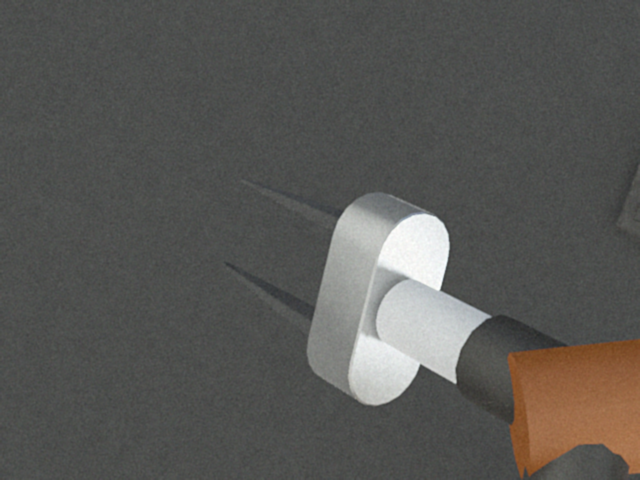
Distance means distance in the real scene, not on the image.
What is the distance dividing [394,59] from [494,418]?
0.312 meters

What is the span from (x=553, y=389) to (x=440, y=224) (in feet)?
0.519

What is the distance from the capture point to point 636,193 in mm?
1130

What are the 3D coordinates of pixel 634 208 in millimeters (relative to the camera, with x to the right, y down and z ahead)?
(259, -26, 1128)

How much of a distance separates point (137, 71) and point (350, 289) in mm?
451

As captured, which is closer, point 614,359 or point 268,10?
point 614,359

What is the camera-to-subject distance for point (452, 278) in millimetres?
1134

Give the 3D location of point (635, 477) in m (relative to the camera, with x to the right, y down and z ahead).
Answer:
(0.256, 0.193, 1.112)

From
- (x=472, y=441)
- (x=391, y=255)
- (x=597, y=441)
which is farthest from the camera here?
(x=472, y=441)

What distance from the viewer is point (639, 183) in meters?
1.131

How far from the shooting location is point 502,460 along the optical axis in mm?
1114

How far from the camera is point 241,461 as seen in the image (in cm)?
111.4

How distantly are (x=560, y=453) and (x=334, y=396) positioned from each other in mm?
479

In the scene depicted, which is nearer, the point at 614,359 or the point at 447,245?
the point at 614,359

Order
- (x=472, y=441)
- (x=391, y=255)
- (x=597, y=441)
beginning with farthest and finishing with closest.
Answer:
1. (x=472, y=441)
2. (x=391, y=255)
3. (x=597, y=441)

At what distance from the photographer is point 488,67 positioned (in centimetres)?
115.9

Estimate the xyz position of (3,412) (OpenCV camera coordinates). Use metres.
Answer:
(-0.258, 0.141, 1.119)

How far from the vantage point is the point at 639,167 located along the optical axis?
44.83 inches

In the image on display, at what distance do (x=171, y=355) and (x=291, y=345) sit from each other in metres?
0.099

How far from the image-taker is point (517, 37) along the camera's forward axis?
1.162m

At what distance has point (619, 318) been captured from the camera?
1130 millimetres

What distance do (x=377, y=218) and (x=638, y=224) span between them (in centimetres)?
42.1
